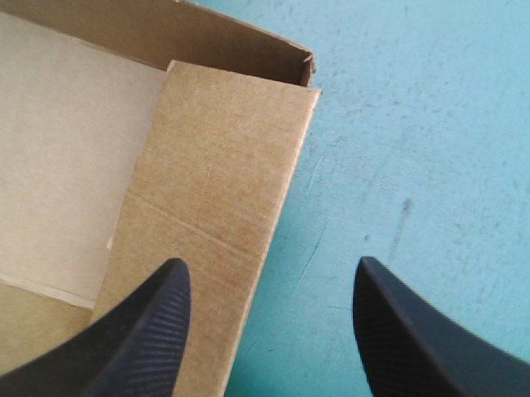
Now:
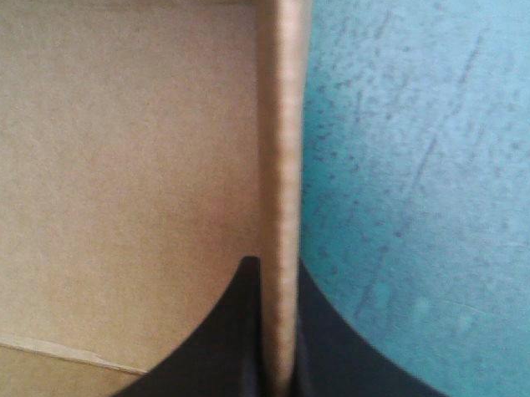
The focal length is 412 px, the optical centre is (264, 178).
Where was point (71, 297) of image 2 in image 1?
out of view
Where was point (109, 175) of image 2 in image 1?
out of view
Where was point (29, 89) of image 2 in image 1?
out of view
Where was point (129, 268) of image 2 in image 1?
out of view
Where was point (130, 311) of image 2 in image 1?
out of view
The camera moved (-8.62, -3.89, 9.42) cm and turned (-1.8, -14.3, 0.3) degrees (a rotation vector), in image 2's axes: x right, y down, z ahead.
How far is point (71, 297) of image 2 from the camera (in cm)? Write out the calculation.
Match in image 1: out of view, so can't triangulate
Depth: about 18.9 cm
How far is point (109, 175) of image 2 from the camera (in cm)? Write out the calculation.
Match in image 1: out of view, so can't triangulate
Depth: about 17.1 cm
